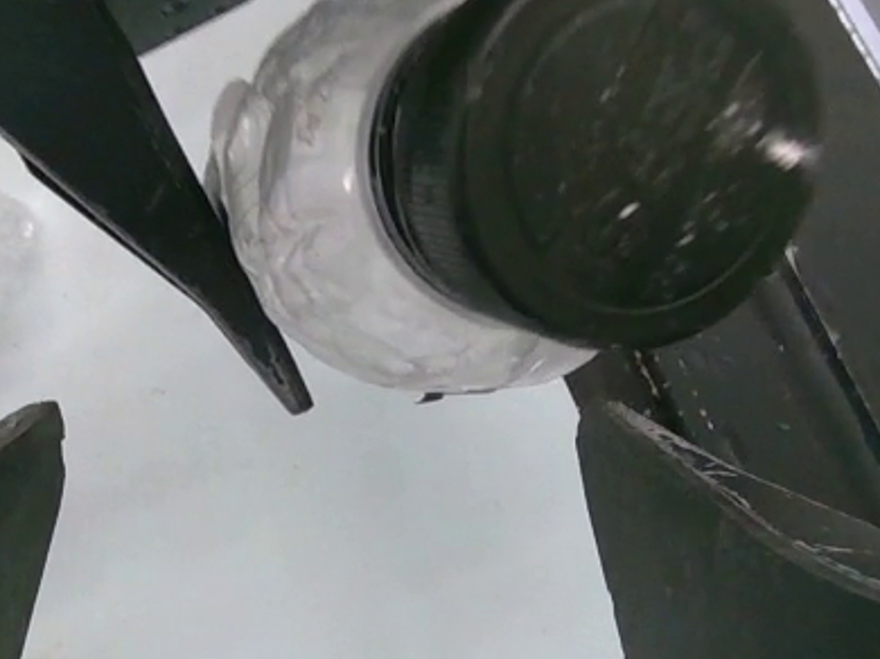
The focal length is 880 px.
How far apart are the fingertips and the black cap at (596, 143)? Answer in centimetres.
Around 9.2cm, I'd say.
